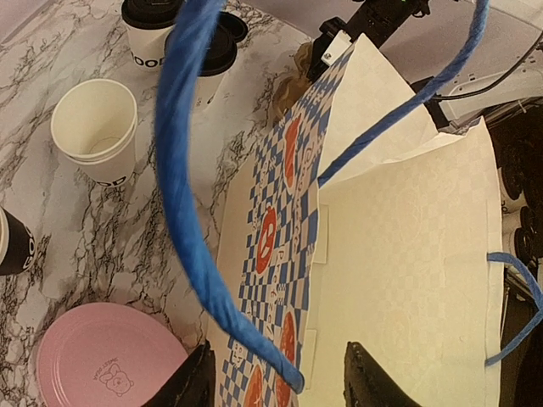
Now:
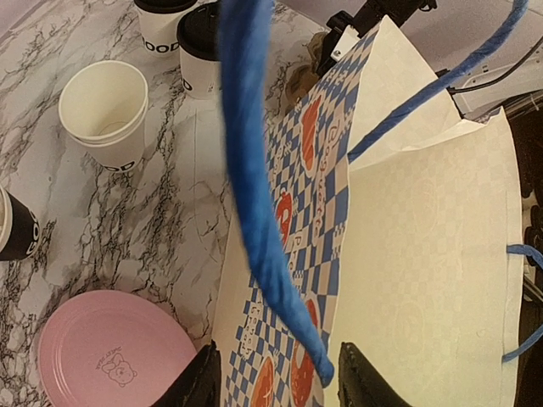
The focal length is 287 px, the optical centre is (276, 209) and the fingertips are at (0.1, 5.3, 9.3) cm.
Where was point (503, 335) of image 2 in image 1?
[485, 340]
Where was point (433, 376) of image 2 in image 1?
[420, 379]
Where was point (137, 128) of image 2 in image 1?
[128, 145]
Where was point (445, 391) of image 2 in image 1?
[432, 393]
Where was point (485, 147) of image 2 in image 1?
[466, 156]
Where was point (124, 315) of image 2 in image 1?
[119, 326]
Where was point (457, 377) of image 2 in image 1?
[443, 381]
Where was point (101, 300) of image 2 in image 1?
[97, 312]
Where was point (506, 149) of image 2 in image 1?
[486, 158]
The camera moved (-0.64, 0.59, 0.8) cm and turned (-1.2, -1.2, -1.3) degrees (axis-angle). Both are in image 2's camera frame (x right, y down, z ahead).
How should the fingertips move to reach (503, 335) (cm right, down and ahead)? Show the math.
Match in image 1: (485, 340)
Lens distortion: too large to triangulate
Depth by eye: about 13.5 cm
Right of the camera: about 14.9 cm
Down from the camera: about 8.3 cm
From the fingertips = (right, down, depth) - fingertips = (14.9, 8.3, 13.5) - (0.1, 5.3, 9.3) = (14.8, 3.0, 4.2) cm
Between the fingers? no
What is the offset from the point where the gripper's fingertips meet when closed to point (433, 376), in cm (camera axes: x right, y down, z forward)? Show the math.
Match in image 1: (420, 379)
Lens distortion: too large to triangulate
Depth by eye: about 17.4 cm
Right of the camera: about 12.2 cm
Down from the camera: about 13.0 cm
From the fingertips = (right, down, depth) - fingertips = (12.2, 13.0, 17.4) - (0.1, 5.3, 9.3) = (12.1, 7.7, 8.1) cm
Between the fingers? no
